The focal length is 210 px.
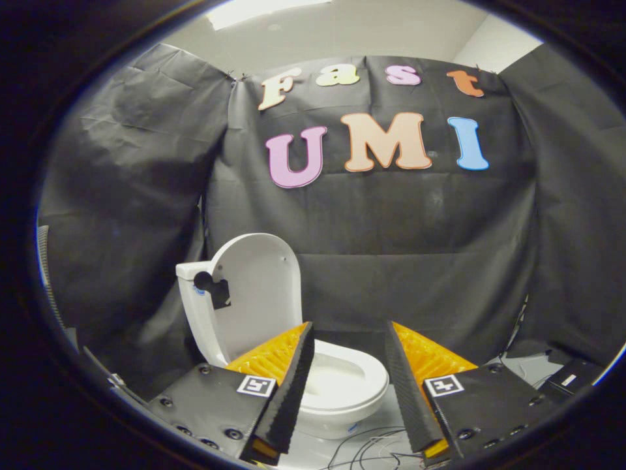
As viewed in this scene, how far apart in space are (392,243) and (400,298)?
0.862ft

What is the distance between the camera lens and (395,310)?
782 millimetres

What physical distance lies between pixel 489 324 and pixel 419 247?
1.770 ft

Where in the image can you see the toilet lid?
(256, 294)

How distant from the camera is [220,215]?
1.008 meters

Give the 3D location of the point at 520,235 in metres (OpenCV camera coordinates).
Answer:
(0.849, -0.011, 0.573)

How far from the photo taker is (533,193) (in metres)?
0.535

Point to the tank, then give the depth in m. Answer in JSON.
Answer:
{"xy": [191, 307], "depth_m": 0.520}

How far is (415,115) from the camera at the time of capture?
691 mm

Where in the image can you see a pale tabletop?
[324, 450]

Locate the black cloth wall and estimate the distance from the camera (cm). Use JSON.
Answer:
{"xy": [422, 261], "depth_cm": 75.1}

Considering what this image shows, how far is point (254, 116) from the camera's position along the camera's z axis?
981 millimetres

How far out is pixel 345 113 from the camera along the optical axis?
2.610 ft

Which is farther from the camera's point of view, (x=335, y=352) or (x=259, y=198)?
(x=259, y=198)

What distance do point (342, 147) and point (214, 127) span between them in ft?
2.398

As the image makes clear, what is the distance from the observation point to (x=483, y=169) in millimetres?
623

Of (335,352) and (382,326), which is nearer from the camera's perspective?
(335,352)

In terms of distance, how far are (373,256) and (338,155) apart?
1.638ft

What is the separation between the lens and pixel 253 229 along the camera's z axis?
3.243 feet

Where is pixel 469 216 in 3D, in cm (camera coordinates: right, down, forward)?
(60.2, -9.2, 66.7)

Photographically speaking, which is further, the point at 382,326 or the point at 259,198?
the point at 259,198
